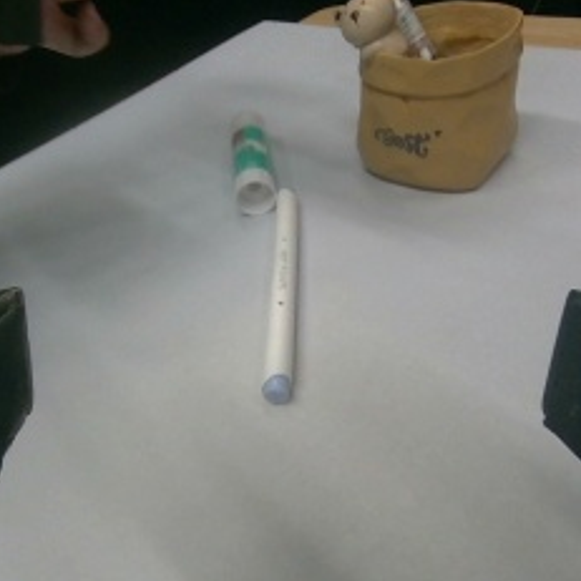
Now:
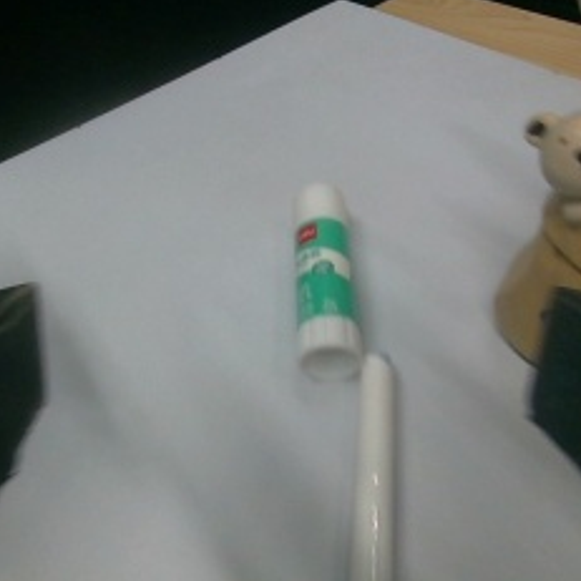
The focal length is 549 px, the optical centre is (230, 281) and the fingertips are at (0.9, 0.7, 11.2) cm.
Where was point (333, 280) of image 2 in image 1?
[254, 153]
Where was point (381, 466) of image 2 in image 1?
[288, 249]
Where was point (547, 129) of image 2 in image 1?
[341, 12]
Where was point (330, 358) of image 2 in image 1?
[255, 194]
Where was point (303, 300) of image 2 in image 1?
[236, 168]
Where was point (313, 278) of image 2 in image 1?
[241, 155]
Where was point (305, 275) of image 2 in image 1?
[237, 155]
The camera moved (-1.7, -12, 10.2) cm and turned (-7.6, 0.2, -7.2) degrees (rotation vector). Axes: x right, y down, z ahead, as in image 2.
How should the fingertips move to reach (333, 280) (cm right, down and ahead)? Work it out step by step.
In image 1: (254, 153)
Lens distortion: small
Without the rotation = (254, 153) rotated by (7.6, -0.2, 7.2) degrees = (274, 78)
Disparity in y = 78 - 280 = -202 px
Pixels from centre = 78 - 281 = -203 px
Depth = (focal length * move down - pixels from centre * move ahead) / disparity = (549 * (-12) - (-203) * 10.2) / (-202) = (-6588 - (-2070.6)) / (-202) = -4517.4 / (-202) = 22.4 cm
Right of the camera = (x - centre x) * depth / focal length = (333 - 230) * 22.4 / 549 = 4.2 cm
Down from the camera = (y - centre y) * depth / focal length = (280 - 281) * 22.4 / 549 = 0.0 cm
Offset = (right, down, depth) - fingertips = (4.2, 0.0, 22.4) - (0.9, 0.7, 11.2) = (3.3, -0.7, 11.2) cm
Between the fingers? no
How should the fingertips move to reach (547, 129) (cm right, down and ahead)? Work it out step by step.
In image 1: (341, 12)
Lens distortion: small
Without the rotation = (341, 12) rotated by (7.6, -0.2, 7.2) degrees = (388, -67)
Disparity in y = -67 - 129 = -196 px
Pixels from centre = -67 - 281 = -348 px
Depth = (focal length * move down - pixels from centre * move ahead) / disparity = (549 * (-12) - (-348) * 10.2) / (-196) = (-6588 - (-3549.6)) / (-196) = -3038.4 / (-196) = 15.5 cm
Right of the camera = (x - centre x) * depth / focal length = (547 - 230) * 15.5 / 549 = 8.9 cm
Down from the camera = (y - centre y) * depth / focal length = (129 - 281) * 15.5 / 549 = -4.3 cm
Offset = (right, down, depth) - fingertips = (8.9, -4.3, 15.5) - (0.9, 0.7, 11.2) = (8.0, -5.0, 4.3) cm
Between the fingers? no
